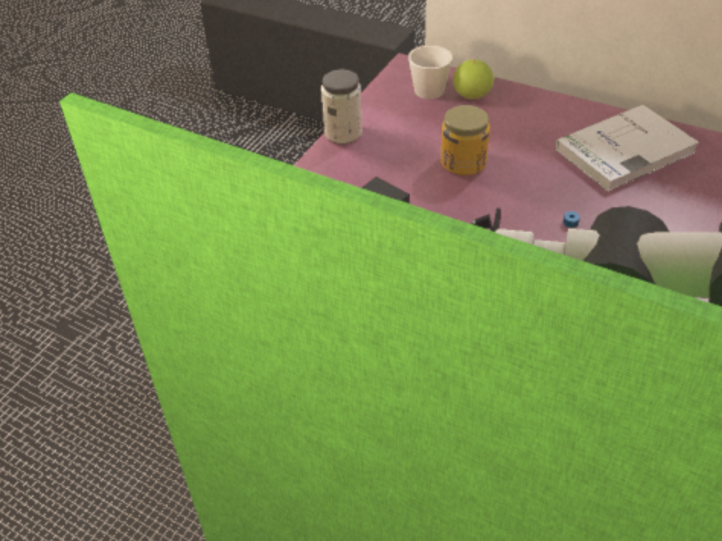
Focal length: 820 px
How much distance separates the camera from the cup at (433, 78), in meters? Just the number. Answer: 1.61
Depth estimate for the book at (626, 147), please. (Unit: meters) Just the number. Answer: 1.49
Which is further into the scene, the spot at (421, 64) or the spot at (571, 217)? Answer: spot at (421, 64)
